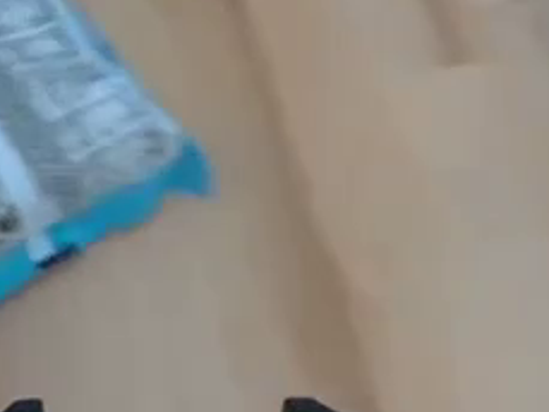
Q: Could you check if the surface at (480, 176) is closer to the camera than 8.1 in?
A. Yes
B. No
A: B
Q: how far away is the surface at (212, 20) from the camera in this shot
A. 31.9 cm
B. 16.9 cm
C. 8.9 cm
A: A
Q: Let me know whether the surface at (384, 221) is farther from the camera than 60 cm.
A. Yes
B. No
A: B
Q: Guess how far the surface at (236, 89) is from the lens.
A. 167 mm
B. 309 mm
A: B
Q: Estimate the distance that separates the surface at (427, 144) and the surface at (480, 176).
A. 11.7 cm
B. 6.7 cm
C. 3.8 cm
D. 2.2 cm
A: D
